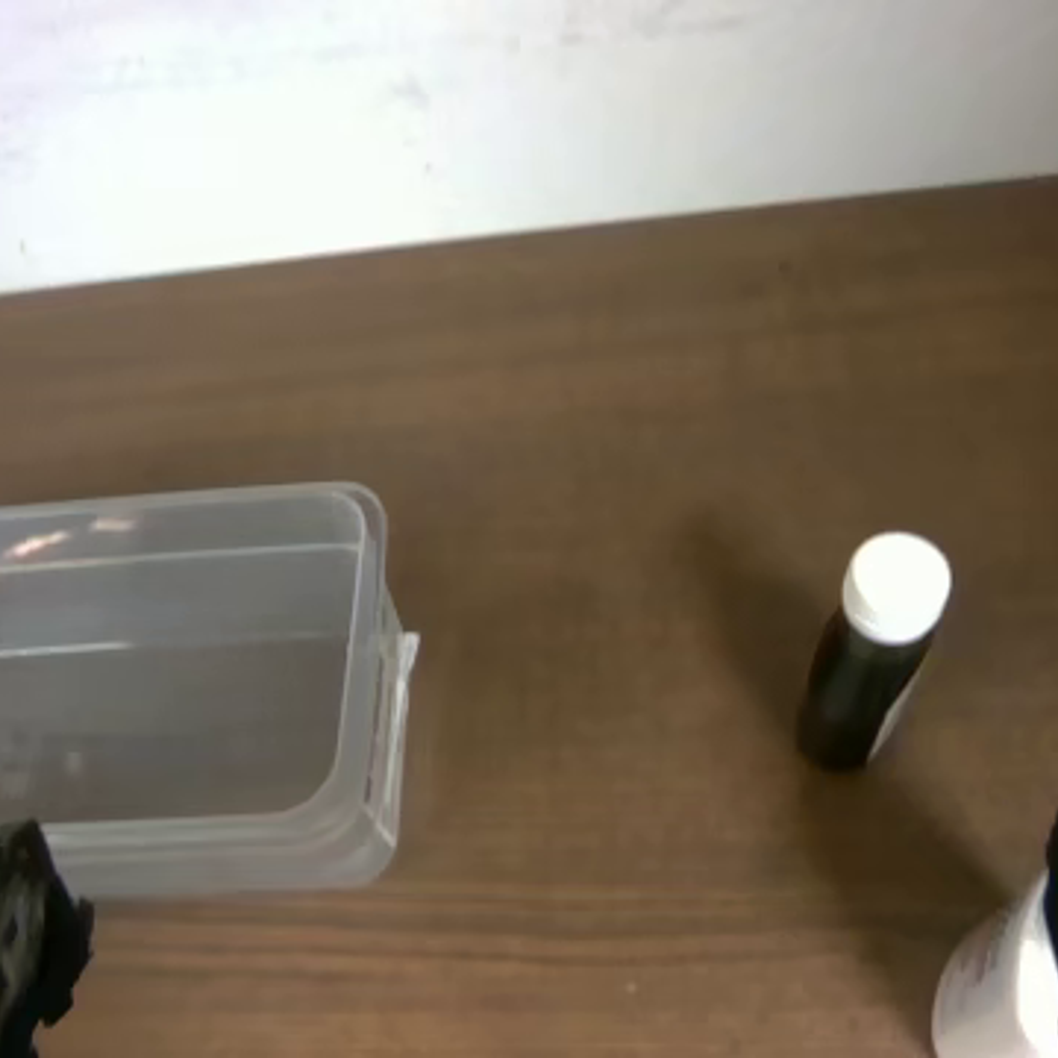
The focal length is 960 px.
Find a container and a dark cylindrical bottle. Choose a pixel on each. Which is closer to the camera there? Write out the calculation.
Container: at (113, 665), depth ≈ 44.7 cm
Dark cylindrical bottle: at (877, 636), depth ≈ 29.9 cm
Compare the depths: 29.9 < 44.7
Closer to the camera: dark cylindrical bottle
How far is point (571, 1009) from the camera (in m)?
0.336
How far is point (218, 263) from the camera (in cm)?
62.0
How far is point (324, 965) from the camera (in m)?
0.356
